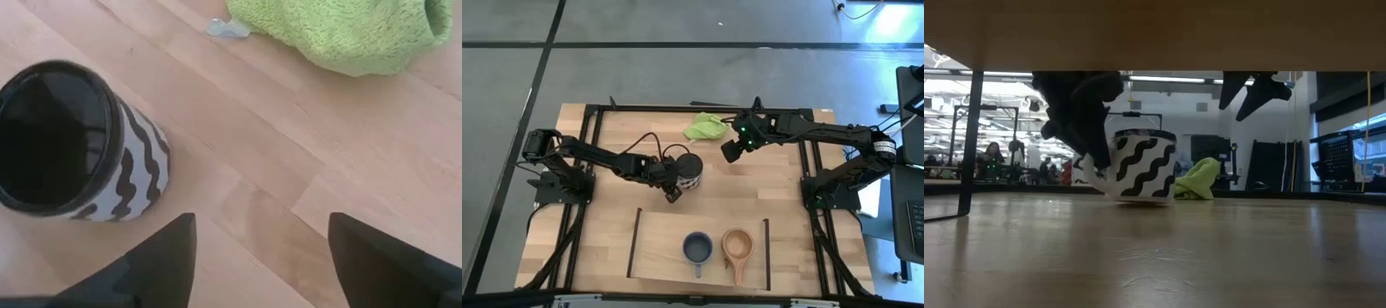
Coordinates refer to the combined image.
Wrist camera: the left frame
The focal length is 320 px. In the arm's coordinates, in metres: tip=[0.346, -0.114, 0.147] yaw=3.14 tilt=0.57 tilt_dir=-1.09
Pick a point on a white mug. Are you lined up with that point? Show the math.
White mug: pixel (74, 145)
Where the gripper would land: (300, 226)
Gap right in the image: about -0.128 m
Gap up in the image: about 0.051 m
Image right, in the arm's axes = (cos(yaw), sin(yaw)) = (cos(3.14), sin(3.14)) = (-1.000, 0.002)
Image up, in the arm's axes = (-sin(yaw), cos(yaw)) = (-0.002, -1.000)
Move = gap right * image right + gap up * image up = -0.128 * (-1.000, 0.002) + 0.051 * (-0.002, -1.000) = (0.128, -0.051) m
New position = tip + move = (0.346, -0.114) + (0.128, -0.051) = (0.474, -0.165) m
Distance to move = sqrt(0.128^2 + (-0.051)^2) = 0.138 m
Lined up (within 0.02 m)? 0.138 >= 0.02, so no
